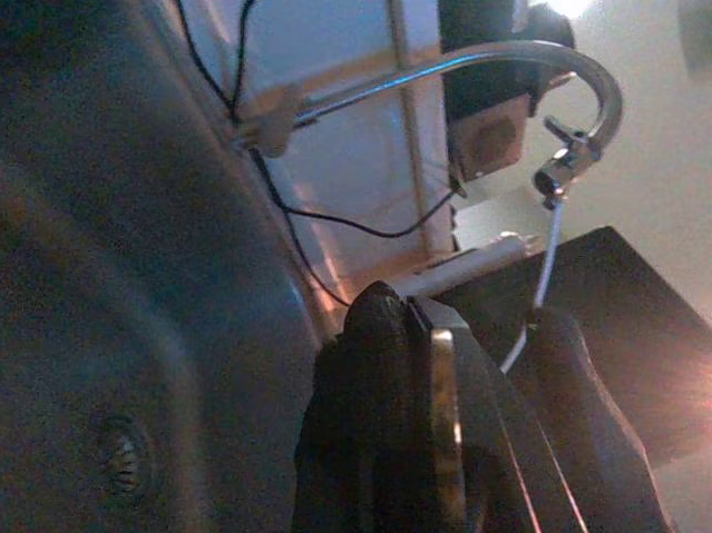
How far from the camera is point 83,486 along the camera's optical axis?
349mm

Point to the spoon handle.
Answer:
[442, 445]

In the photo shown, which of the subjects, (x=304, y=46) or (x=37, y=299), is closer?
(x=37, y=299)

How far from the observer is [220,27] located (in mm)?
389

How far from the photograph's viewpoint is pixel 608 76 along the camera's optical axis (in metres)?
0.386

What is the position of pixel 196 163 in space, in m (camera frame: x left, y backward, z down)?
(0.141, -0.395, -0.091)

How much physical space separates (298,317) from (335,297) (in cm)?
16.1

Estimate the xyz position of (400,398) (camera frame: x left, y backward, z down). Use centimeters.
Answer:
(-0.6, -6.5, 1.9)

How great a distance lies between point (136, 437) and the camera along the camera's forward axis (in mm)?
425

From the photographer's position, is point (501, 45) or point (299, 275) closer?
point (501, 45)

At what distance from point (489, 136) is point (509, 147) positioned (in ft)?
0.169

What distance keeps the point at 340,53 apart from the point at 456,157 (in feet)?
0.834

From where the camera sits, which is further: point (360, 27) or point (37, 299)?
point (360, 27)

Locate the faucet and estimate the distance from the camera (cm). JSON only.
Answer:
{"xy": [493, 52], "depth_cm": 39.6}

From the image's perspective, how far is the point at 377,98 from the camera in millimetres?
505

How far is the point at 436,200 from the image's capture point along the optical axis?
26.34 inches

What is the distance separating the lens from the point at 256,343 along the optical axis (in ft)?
1.722

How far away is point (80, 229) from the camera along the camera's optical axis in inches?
15.25

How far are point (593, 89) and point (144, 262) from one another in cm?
45.3
